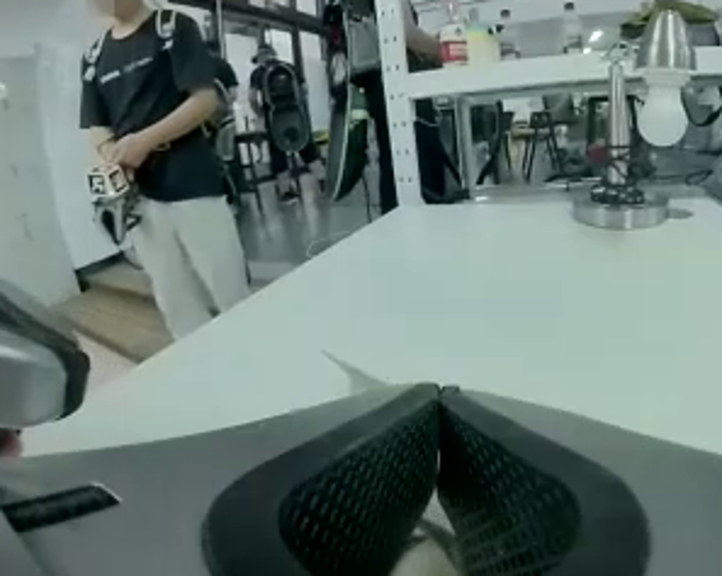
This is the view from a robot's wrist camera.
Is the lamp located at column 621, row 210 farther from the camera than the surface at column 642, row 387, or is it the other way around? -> lamp located at column 621, row 210
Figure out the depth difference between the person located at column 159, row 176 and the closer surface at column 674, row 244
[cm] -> 74.2
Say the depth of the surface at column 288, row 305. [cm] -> 40.4
